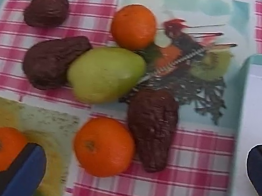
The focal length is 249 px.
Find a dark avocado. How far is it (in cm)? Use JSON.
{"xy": [153, 127], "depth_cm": 14.2}
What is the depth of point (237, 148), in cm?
13.2
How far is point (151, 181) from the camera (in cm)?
15.4
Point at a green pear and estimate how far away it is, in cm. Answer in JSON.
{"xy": [106, 74], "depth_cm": 15.0}
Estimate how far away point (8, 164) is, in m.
0.136
